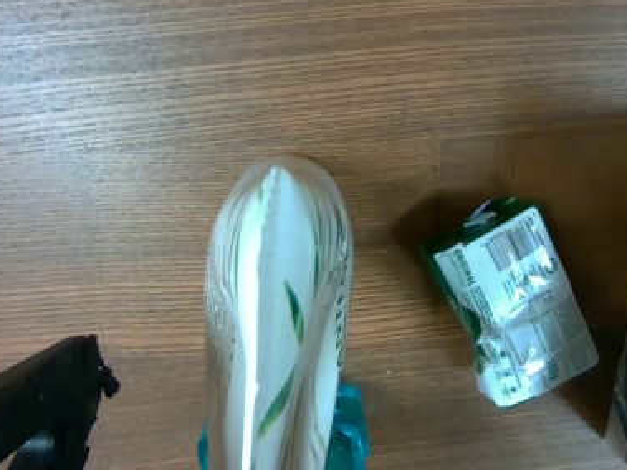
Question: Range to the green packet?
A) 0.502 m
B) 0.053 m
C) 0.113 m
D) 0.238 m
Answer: D

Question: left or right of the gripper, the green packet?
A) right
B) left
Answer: A

